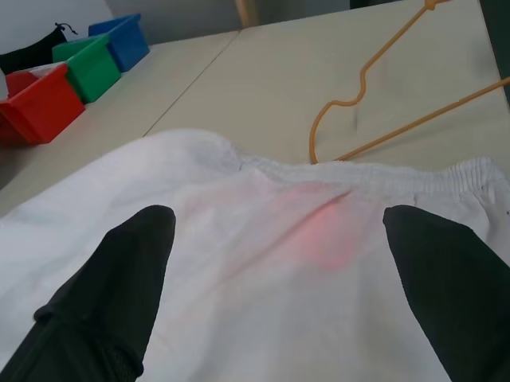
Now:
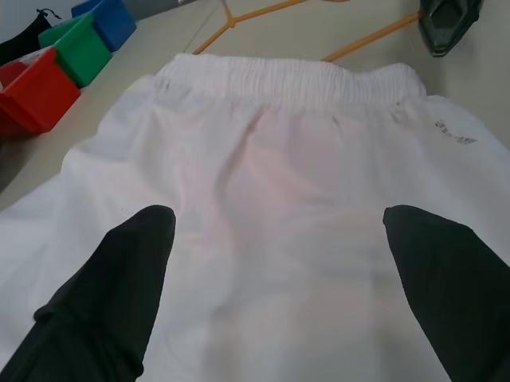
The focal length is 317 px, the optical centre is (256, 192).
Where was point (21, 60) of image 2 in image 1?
[31, 70]
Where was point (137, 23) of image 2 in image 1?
[150, 47]
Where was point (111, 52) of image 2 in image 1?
[121, 73]
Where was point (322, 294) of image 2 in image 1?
[303, 358]
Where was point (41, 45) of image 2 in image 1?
[53, 58]
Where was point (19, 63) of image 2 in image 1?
[29, 73]
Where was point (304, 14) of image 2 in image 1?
[312, 66]
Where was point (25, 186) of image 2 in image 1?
[15, 197]
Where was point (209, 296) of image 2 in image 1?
[190, 346]
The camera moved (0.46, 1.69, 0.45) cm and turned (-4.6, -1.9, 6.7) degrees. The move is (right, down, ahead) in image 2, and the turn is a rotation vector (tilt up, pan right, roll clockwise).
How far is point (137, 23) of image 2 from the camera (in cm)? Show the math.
Same point in image 1: (150, 47)
Lens distortion: small
Corrected for the turn = (150, 47) rotated by (4.6, 1.9, -6.7) degrees = (140, 30)
Parallax in y = 30 - 23 = 7 px, too small to triangulate
Estimated depth ≈ 68.0 cm
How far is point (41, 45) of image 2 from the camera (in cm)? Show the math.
Same point in image 1: (53, 58)
Lens distortion: small
Corrected for the turn = (53, 58) rotated by (4.6, 1.9, -6.7) degrees = (45, 55)
Parallax in y = 55 - 45 = 10 px
Pixels from centre = 55 - 192 = -137 px
Depth = (focal length × move down - pixels from centre × move ahead) / parallax = (317 × 1.69 - (-137) × 0.45) / 10 = (535.73 - (-61.65)) / 10 = 597.38 / 10 = 59.7 cm
